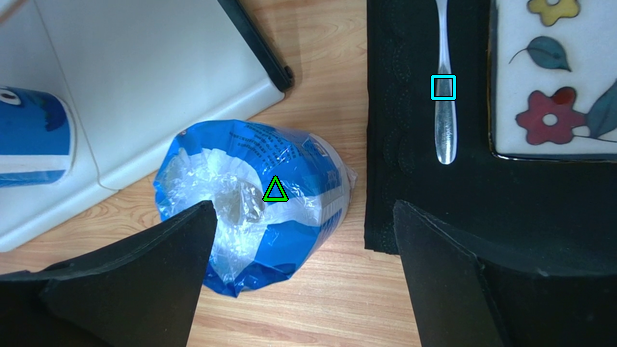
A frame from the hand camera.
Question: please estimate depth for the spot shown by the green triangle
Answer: 18.0cm.

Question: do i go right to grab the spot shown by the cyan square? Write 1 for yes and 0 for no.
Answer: 1

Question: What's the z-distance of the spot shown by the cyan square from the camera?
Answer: 24.1cm.

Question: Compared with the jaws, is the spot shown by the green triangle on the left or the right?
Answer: Left.

